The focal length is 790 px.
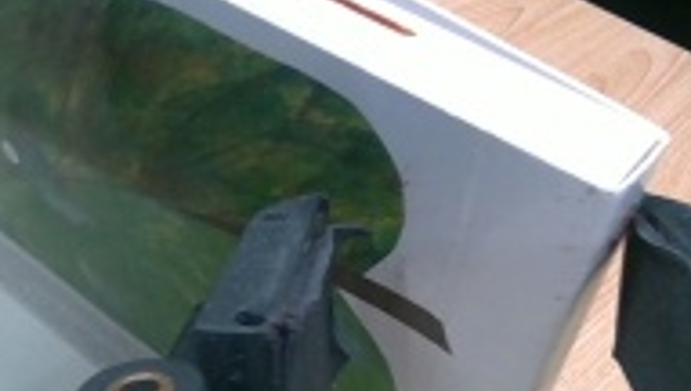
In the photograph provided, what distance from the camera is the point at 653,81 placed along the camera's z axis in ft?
1.170

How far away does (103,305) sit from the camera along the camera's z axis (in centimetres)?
18.9

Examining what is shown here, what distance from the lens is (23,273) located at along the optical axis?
21.0 centimetres

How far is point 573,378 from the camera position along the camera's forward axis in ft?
0.732

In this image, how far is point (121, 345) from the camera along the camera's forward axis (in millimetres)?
194

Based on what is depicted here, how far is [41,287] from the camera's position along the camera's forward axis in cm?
20.7

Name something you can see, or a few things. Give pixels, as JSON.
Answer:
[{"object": "white picture book", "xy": [171, 143]}]
